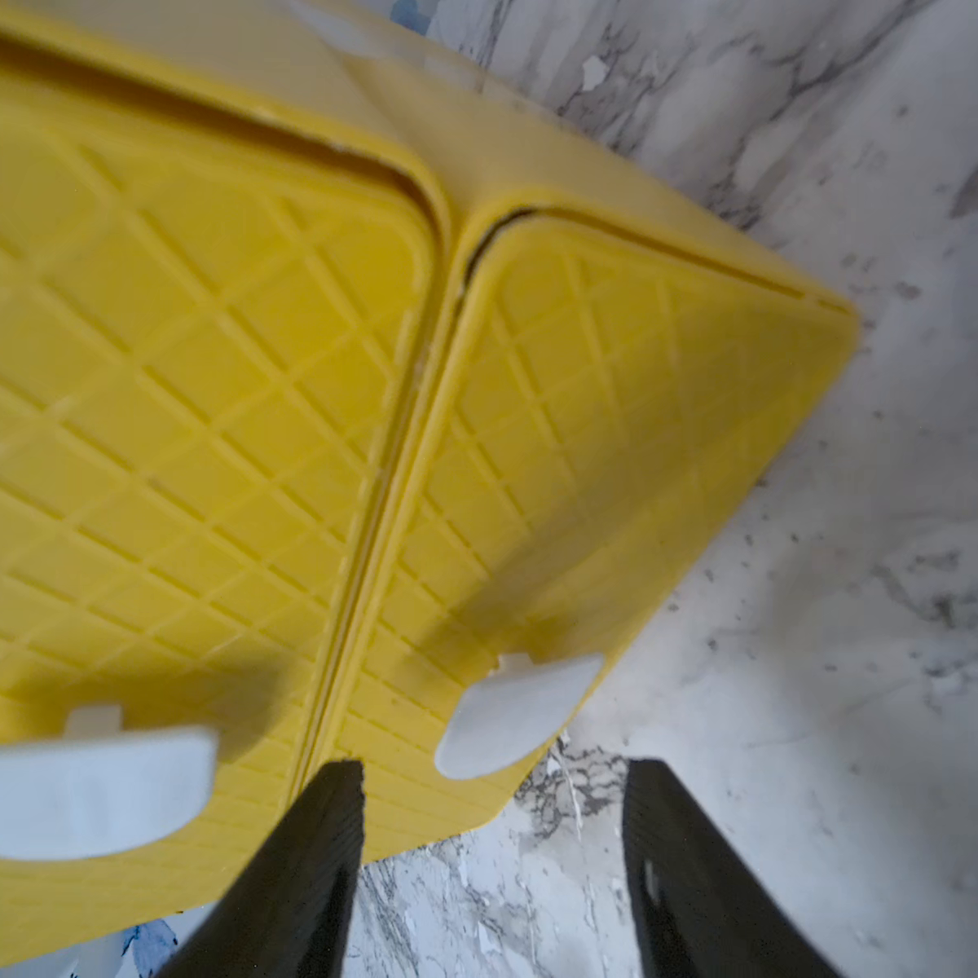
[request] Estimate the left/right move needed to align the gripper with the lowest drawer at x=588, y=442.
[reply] right by 1.5 cm
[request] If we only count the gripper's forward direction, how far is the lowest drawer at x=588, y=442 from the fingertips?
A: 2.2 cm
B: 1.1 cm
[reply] B: 1.1 cm
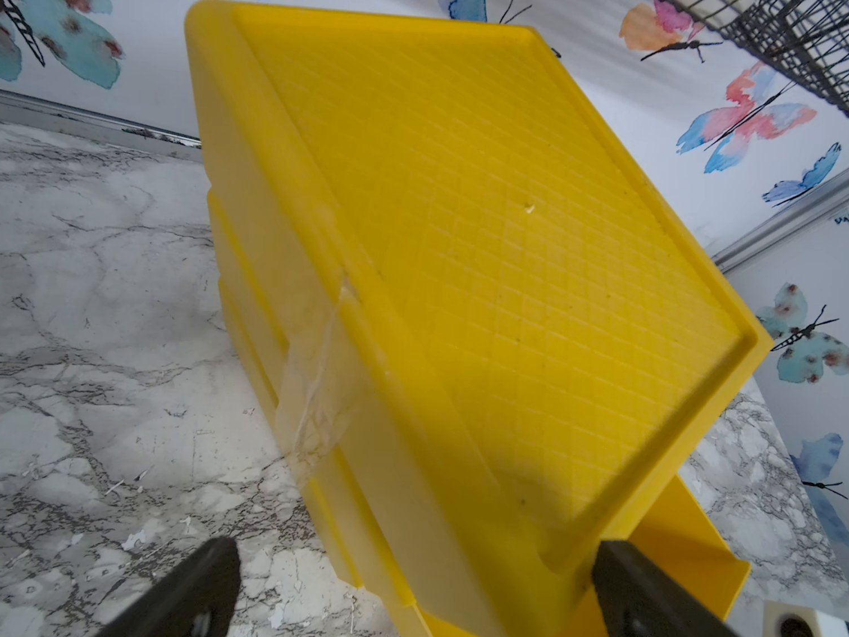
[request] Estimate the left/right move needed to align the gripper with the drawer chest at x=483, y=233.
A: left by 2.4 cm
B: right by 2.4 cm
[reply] B: right by 2.4 cm
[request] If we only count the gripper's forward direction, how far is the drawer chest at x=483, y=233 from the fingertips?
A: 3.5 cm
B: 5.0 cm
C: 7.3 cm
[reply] C: 7.3 cm
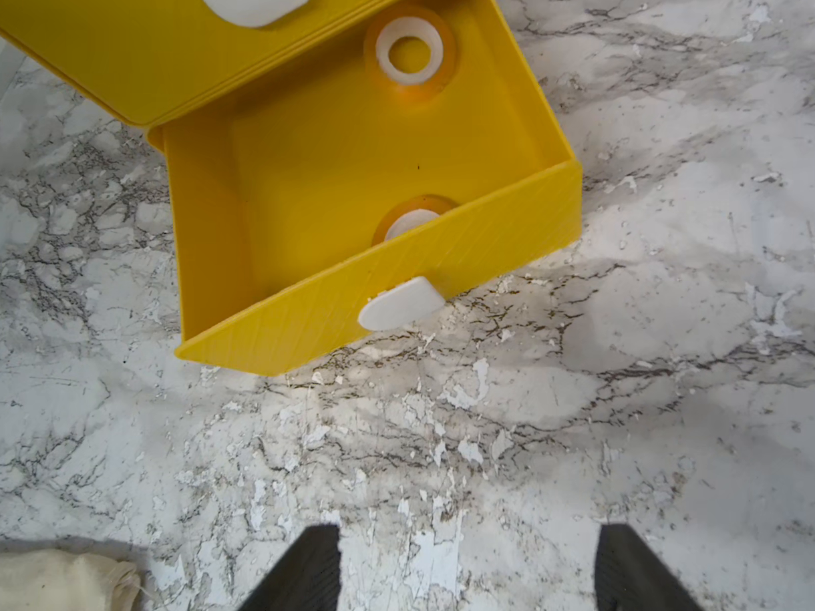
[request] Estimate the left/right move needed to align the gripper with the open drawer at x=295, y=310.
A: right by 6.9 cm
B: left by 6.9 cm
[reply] B: left by 6.9 cm
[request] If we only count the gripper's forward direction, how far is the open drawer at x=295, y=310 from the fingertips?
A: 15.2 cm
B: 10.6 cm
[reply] B: 10.6 cm
